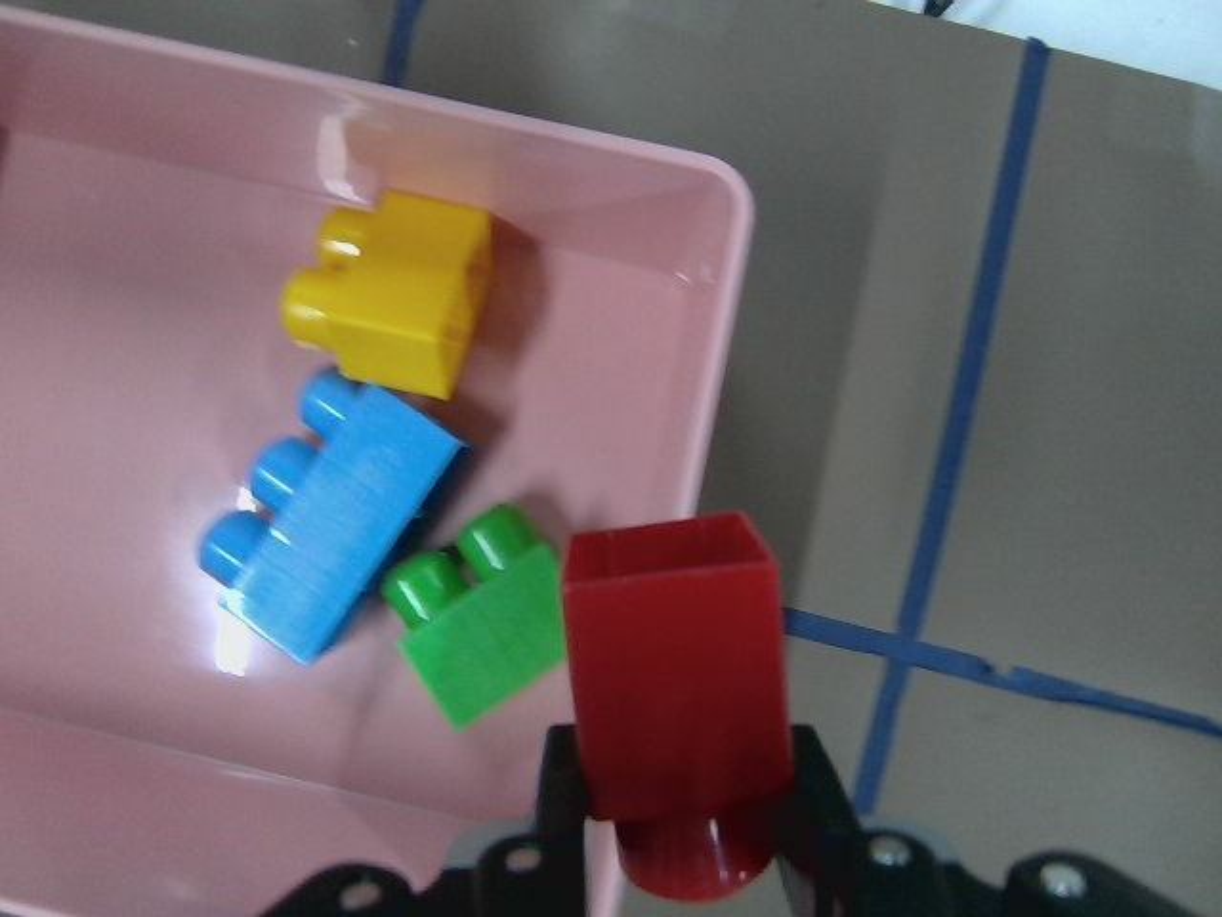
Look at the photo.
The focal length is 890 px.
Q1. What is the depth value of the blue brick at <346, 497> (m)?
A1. 0.301 meters

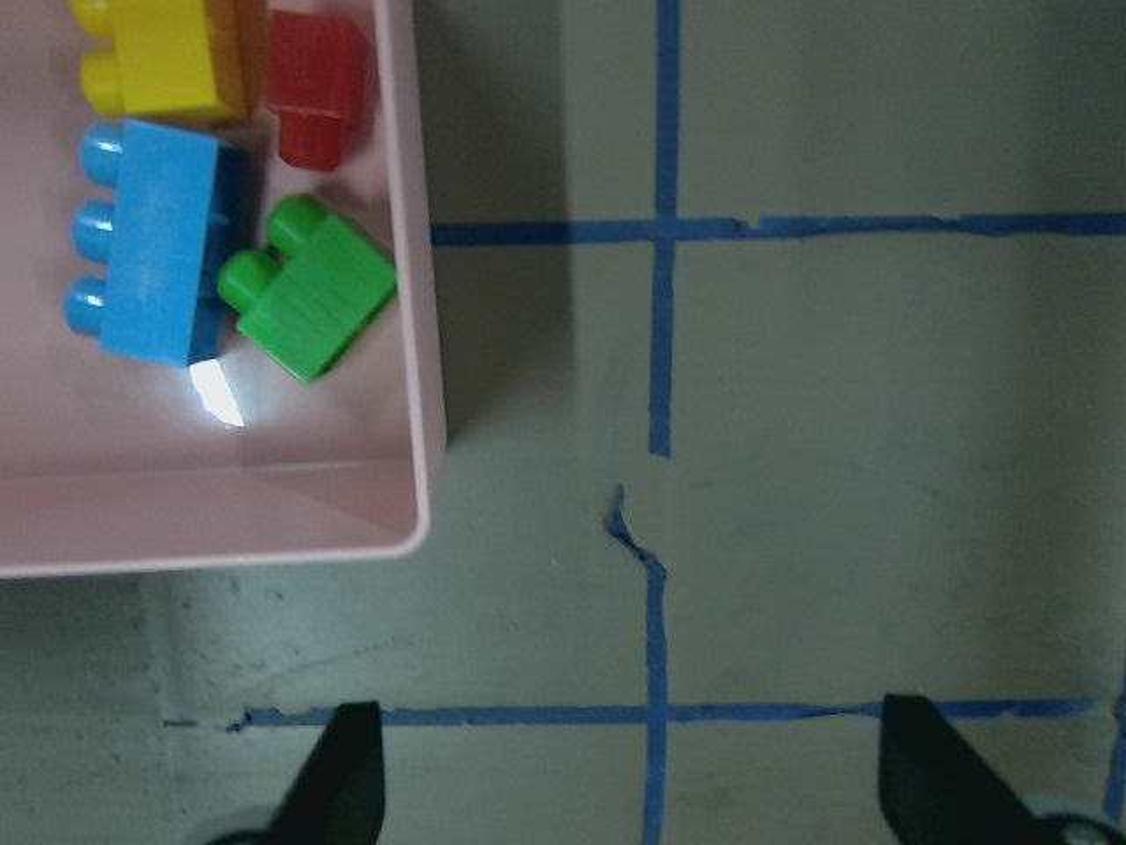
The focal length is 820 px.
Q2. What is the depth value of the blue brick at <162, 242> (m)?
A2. 0.329 meters

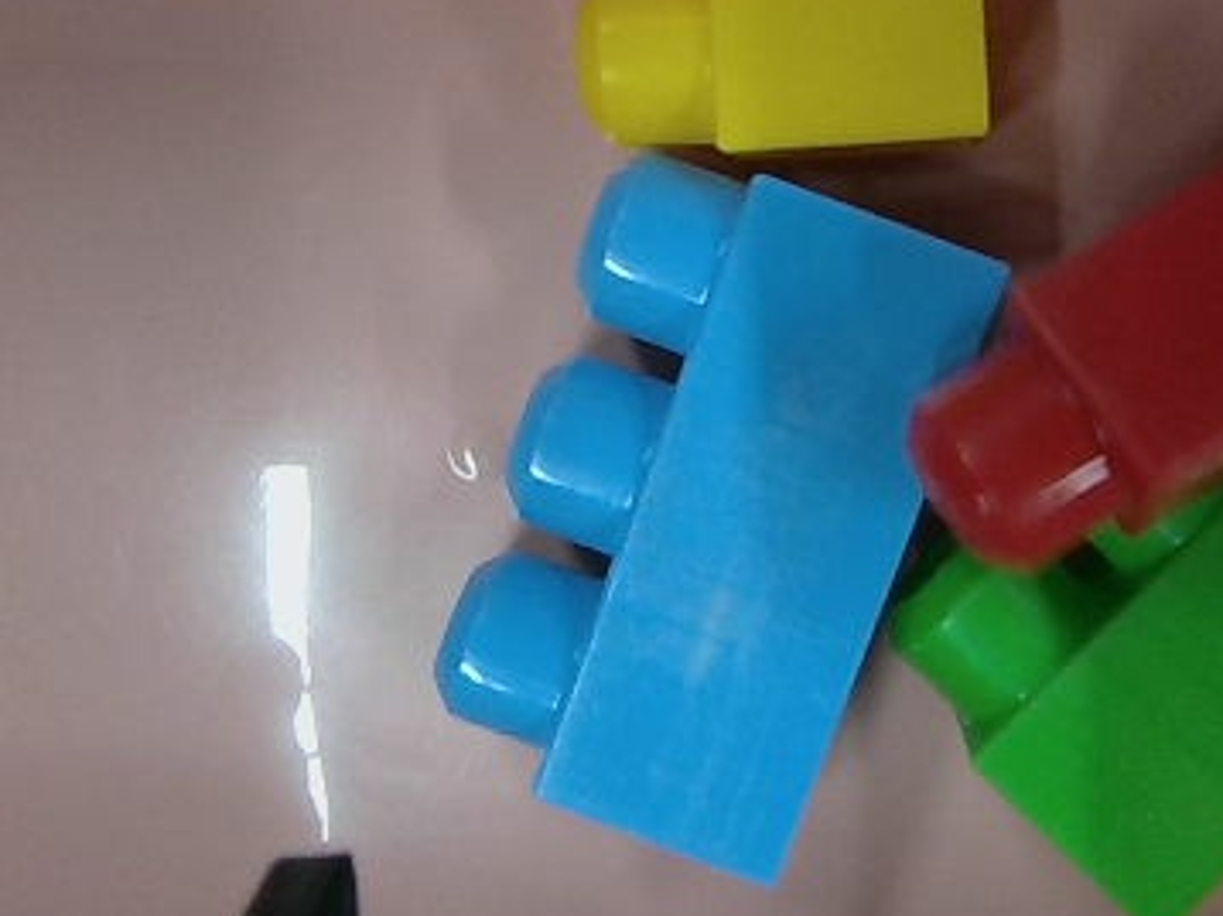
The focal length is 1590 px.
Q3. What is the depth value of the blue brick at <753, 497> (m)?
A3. 0.218 meters

